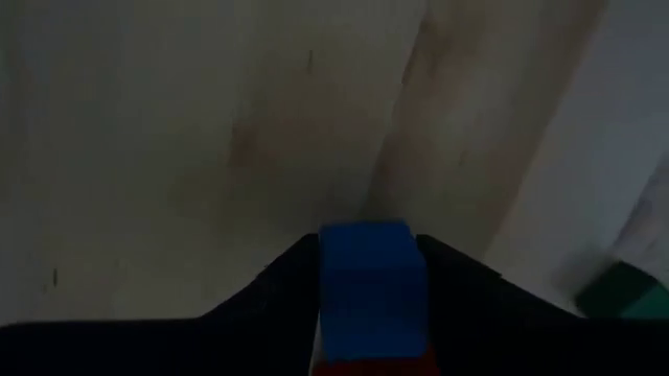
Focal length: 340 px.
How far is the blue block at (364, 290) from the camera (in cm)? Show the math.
True size ≈ 2.7 cm
Endpoints: (320, 292), (426, 289)
Apparent size = √((426 − 320)² + (292 − 289)²) = 106 px
Distance = focal length × true size ÷ apparent size = 340 × 2.7 ÷ 106 = 8.7 cm
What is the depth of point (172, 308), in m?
0.119
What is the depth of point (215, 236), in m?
0.112
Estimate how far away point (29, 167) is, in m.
0.104
